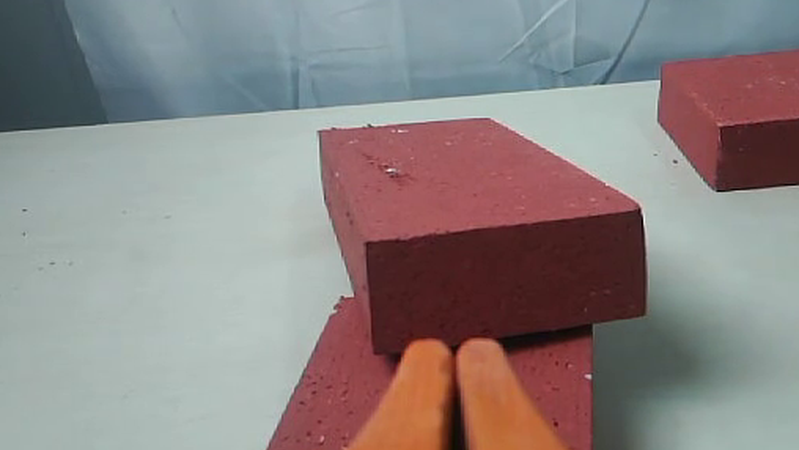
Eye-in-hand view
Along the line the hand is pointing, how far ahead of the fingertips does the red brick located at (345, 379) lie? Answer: 6.1 in.
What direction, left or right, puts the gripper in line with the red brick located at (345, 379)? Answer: Left.
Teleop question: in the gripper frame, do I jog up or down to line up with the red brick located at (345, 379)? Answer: Down.
